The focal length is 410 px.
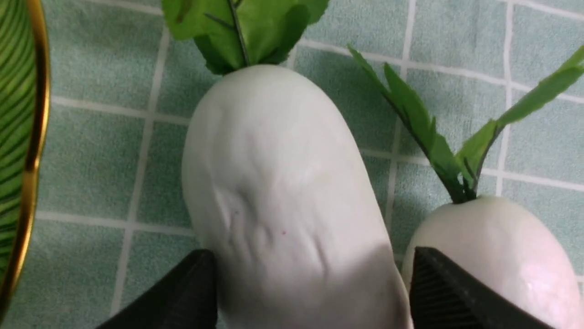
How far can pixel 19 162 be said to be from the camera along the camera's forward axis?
0.126 m

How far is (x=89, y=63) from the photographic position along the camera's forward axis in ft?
0.489

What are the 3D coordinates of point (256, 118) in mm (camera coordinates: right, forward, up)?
(-11, 104, 14)

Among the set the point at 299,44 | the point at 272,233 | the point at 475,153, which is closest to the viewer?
the point at 272,233

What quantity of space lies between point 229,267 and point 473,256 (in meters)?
0.074

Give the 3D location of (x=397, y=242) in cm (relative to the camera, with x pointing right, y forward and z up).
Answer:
(3.9, 16.7, -2.9)

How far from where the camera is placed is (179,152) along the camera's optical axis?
0.501 ft

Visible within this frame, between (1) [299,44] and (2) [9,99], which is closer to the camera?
(2) [9,99]

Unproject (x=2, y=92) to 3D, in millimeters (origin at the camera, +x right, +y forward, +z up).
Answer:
(-94, 130, 25)

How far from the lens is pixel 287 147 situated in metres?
0.103

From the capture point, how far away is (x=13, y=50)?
0.421 feet

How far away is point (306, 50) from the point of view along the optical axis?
16.7cm

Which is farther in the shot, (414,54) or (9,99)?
(414,54)

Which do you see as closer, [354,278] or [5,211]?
[354,278]

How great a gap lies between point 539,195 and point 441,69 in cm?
7.1

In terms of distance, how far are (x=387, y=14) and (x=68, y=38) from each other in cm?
12.4

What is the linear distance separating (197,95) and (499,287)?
12.0 cm

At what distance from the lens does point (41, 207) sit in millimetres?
141

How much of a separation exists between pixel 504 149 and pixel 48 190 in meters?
0.180

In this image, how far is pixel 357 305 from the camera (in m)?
0.100

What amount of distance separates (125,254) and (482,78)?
16.2cm

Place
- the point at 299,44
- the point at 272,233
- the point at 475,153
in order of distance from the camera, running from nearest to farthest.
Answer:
the point at 272,233, the point at 475,153, the point at 299,44

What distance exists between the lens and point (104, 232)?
0.144 metres
